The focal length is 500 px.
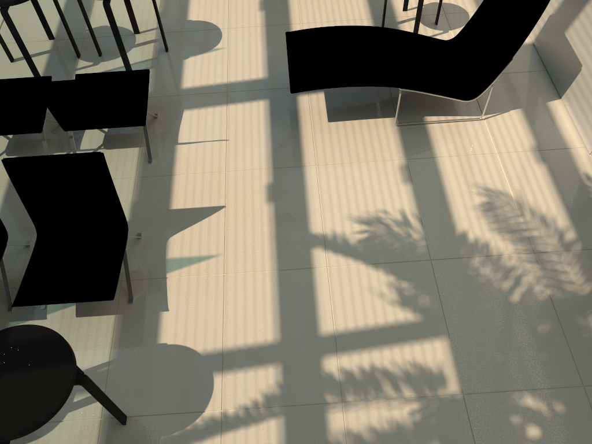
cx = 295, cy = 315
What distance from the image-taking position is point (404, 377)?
3.50m

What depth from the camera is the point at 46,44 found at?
5684 millimetres

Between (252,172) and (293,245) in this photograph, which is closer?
(293,245)

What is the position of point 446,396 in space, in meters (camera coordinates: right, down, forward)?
(1.02, 0.55, 3.42)

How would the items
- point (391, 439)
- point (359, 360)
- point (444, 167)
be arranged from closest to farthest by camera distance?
point (391, 439), point (359, 360), point (444, 167)

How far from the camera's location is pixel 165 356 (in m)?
3.65

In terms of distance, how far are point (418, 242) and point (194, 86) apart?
293 centimetres

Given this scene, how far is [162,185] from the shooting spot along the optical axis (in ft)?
14.8

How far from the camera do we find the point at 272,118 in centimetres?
492

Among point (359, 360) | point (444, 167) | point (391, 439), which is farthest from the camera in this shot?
point (444, 167)

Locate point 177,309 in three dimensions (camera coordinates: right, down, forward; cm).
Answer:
(-91, -5, 384)

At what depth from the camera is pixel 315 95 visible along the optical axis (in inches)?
199

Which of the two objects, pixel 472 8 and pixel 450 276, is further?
pixel 472 8

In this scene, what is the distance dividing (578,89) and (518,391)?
310cm

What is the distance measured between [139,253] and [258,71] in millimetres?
2523

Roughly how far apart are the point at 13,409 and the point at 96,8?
5.42 m

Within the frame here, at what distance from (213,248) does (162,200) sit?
0.73 meters

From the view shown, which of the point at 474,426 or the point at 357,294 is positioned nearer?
the point at 474,426

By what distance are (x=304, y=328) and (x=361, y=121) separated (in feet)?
7.66

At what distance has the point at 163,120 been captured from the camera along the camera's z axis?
4954 millimetres

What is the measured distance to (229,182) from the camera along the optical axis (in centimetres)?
450

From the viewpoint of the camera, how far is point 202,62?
5.41 metres

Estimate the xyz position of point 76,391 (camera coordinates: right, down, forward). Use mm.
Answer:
(-1537, 532, 3531)
